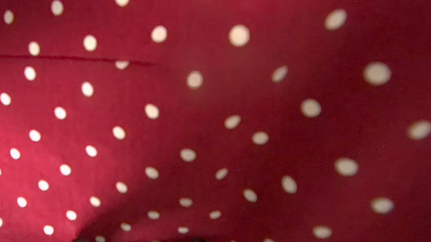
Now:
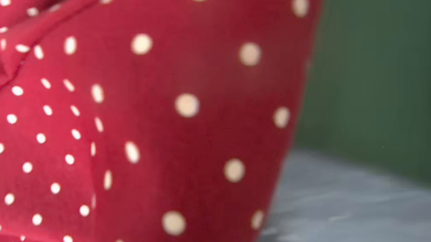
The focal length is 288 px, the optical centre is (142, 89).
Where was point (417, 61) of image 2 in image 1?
out of view
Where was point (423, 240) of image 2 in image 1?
out of view
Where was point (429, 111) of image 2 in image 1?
out of view
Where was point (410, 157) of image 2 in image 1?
out of view
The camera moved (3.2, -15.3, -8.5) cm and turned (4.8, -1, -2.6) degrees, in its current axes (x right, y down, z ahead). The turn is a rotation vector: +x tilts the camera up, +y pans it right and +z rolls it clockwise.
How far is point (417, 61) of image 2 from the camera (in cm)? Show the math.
Same point in image 1: out of view, so can't triangulate
Depth ≈ 9.4 cm
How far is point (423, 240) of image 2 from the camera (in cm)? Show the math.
Same point in image 1: out of view, so can't triangulate
Depth ≈ 10.4 cm
